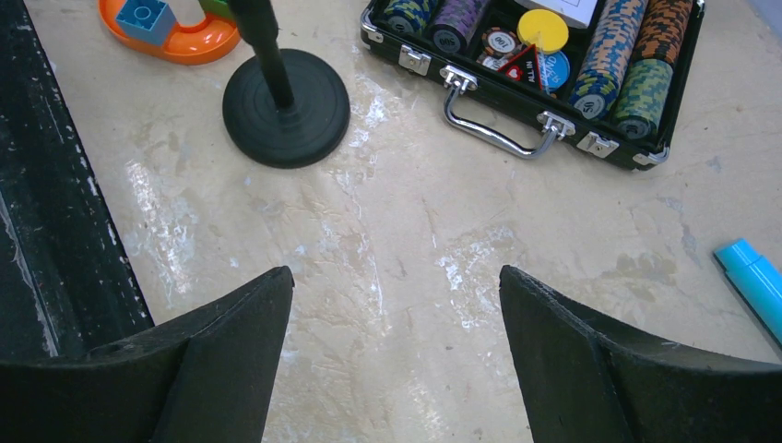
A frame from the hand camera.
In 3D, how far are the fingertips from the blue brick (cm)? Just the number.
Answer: 33.1
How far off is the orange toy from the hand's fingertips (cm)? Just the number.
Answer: 33.2
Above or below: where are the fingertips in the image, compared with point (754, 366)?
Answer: Above.
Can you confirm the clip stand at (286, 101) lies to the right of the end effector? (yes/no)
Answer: No.
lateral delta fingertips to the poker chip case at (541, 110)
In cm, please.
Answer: right: 12.8
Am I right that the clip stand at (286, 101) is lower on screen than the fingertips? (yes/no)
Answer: No.
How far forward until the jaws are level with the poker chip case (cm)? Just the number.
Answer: 23.2
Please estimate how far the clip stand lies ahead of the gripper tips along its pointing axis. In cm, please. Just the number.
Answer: 22.1
